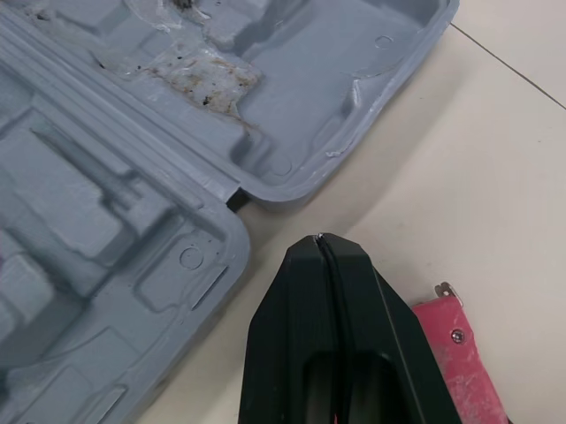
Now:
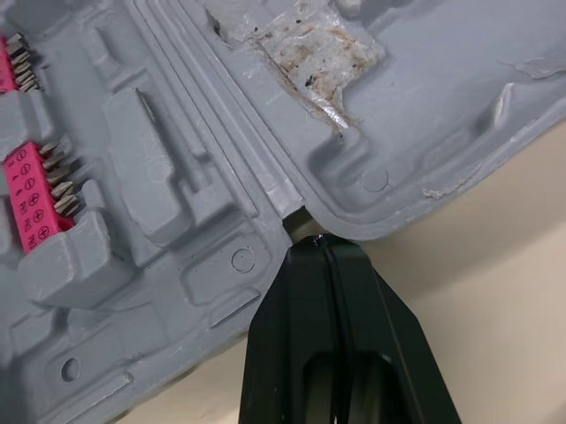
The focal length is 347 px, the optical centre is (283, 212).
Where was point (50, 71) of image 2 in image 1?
out of view
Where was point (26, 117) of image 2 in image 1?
out of view
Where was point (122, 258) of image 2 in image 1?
moved
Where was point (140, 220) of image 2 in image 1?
moved
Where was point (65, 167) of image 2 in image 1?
out of view
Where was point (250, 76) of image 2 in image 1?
moved
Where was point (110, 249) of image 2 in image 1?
moved
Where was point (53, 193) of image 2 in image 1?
out of view
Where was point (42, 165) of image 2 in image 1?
out of view
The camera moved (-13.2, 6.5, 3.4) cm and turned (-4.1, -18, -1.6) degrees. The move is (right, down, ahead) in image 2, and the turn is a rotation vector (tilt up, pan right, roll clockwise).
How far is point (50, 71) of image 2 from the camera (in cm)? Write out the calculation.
Match in image 1: out of view, so can't triangulate
Depth by eye ~ 16.9 cm
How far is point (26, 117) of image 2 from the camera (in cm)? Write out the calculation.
Match in image 1: out of view, so can't triangulate
Depth by eye ~ 14.4 cm
